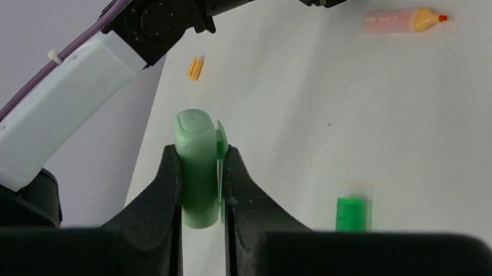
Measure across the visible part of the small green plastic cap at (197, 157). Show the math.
Real size ≈ 4.2 cm
Edge pixels: (193, 109), (205, 227)
Apparent size = √((205 - 193)² + (227 - 109)²) = 119 px
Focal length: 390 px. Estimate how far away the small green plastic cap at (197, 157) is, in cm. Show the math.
Distance = focal length · real size / apparent size = 390 · 4.2 / 119 = 13.8 cm
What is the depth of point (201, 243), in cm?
55.2
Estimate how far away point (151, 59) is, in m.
0.370
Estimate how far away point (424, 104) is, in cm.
33.7
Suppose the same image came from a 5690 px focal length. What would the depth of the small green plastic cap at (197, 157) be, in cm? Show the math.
Distance = focal length · real size / apparent size = 5690 · 4.2 / 119 = 200.8 cm
